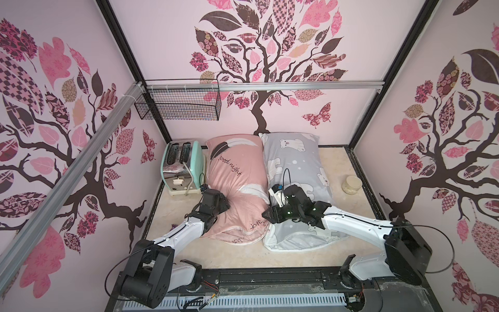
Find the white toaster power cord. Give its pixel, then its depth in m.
(190, 184), 0.940 m
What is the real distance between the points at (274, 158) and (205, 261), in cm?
57.2
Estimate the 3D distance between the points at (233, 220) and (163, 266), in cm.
43.7
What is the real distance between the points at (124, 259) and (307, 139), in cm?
98.2
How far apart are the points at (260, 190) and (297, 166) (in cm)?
21.9
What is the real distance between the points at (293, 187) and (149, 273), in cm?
48.6
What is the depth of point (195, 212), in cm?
66.6
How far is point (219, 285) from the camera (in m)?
0.742
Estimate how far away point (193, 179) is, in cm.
91.8
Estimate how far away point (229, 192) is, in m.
0.892
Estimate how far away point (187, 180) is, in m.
0.925
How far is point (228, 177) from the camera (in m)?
0.915
